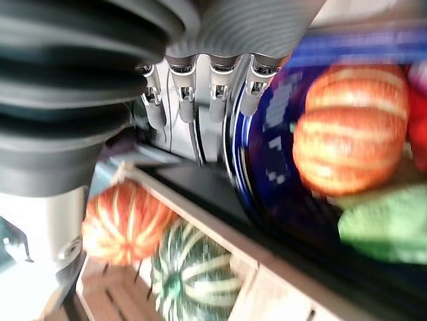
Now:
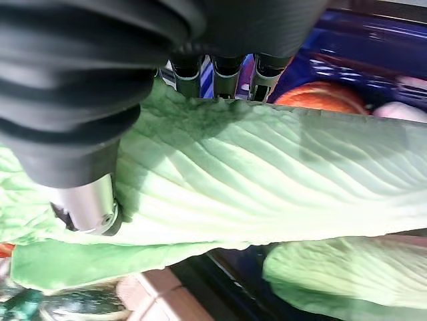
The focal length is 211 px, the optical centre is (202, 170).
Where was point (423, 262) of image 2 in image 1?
out of view
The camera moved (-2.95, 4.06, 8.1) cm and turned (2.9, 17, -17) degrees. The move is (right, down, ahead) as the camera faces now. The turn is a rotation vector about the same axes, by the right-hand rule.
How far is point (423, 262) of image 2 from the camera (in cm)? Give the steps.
Match in image 1: out of view, so can't triangulate
Estimated depth ≈ 22.0 cm
